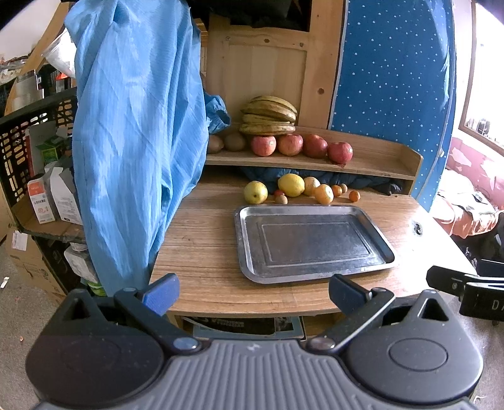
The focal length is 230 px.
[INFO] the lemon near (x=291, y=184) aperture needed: 6 cm
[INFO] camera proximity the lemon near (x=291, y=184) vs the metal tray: The metal tray
